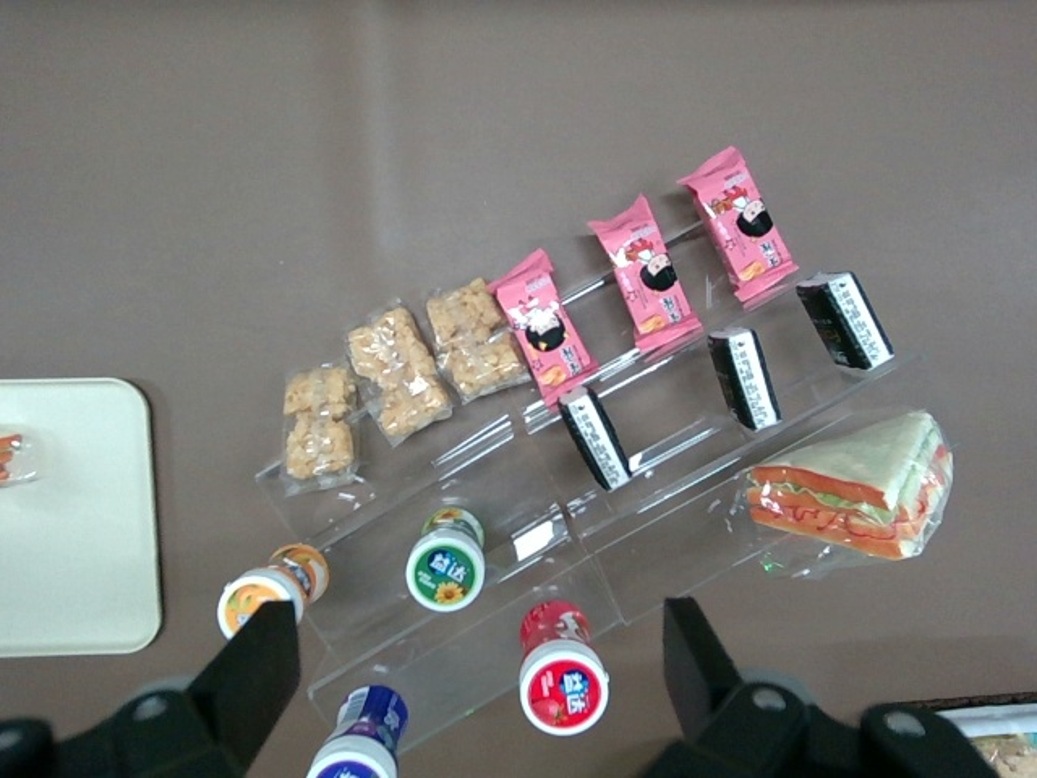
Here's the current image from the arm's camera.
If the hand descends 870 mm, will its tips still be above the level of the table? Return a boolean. false
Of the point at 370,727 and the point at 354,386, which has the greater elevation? point at 370,727
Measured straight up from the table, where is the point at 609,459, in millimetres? 138
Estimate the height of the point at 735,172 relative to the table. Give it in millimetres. 62
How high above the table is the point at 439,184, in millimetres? 0
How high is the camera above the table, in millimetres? 595
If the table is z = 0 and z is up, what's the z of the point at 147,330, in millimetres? 0
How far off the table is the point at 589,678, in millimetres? 230
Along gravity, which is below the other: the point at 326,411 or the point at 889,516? point at 326,411
